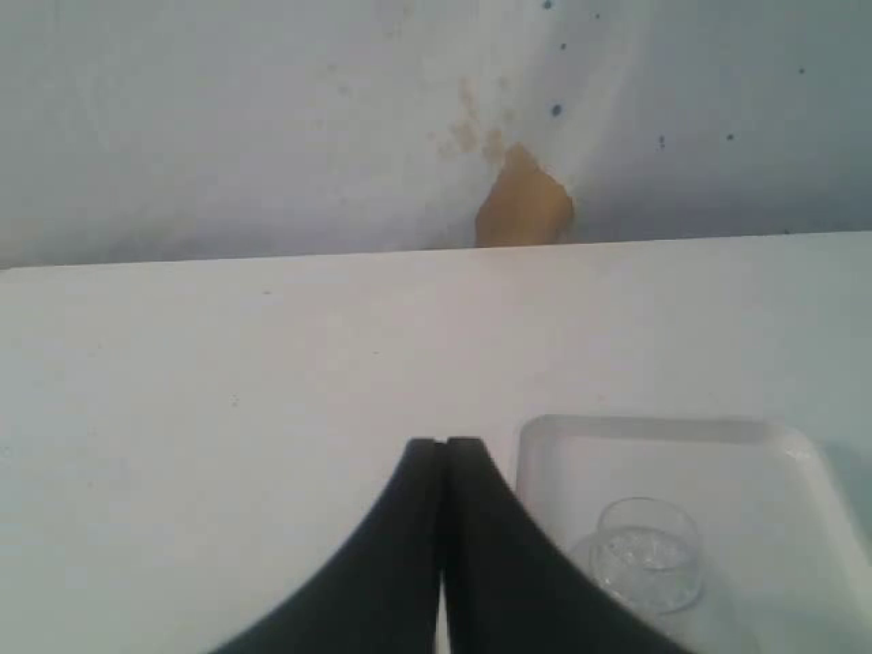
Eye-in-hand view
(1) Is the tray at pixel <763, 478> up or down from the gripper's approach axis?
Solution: It's down in the gripper's frame.
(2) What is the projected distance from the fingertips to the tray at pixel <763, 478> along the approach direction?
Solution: It's 0.223 m.
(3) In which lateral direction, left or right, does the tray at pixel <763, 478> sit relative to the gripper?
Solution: That's right.
